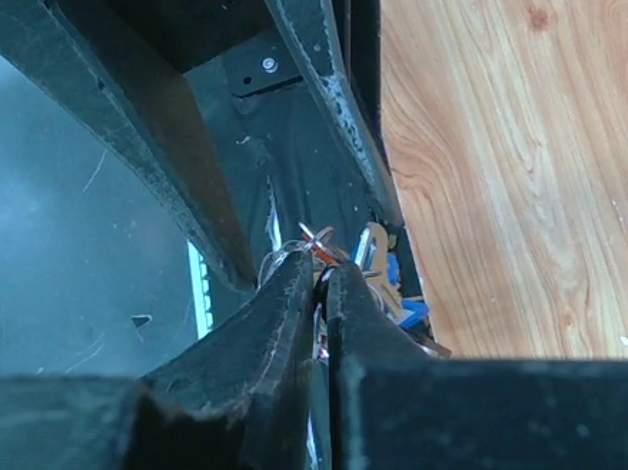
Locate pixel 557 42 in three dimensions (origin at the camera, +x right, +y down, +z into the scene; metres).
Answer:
(0.150, -0.119, 0.363)

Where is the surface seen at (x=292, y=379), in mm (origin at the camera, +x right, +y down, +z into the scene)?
(-3, 20, 86)

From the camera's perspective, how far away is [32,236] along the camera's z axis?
475 millimetres

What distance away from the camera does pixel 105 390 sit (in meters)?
0.034

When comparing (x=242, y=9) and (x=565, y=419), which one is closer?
(x=565, y=419)

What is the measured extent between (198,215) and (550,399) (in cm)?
13.2

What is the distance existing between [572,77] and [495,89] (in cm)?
4.6

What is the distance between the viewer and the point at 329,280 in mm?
126

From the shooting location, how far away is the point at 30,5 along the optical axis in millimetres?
134

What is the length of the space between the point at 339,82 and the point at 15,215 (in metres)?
0.418

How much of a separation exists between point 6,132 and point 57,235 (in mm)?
114

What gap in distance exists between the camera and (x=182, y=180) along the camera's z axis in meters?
0.156

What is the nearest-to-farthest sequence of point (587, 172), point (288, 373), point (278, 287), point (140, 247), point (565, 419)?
point (565, 419) < point (288, 373) < point (278, 287) < point (587, 172) < point (140, 247)

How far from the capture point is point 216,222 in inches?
6.38

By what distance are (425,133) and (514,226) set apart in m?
0.081

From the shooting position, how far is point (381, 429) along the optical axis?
0.105 ft

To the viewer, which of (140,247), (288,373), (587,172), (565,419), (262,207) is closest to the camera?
(565,419)

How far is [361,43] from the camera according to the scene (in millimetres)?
179

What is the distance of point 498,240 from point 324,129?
5.36 inches

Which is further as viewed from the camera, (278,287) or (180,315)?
(180,315)

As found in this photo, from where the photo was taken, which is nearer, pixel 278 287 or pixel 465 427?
pixel 465 427

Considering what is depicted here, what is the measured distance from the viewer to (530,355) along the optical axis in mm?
334

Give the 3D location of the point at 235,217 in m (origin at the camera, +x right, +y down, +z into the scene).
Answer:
(-0.022, -0.005, 0.177)
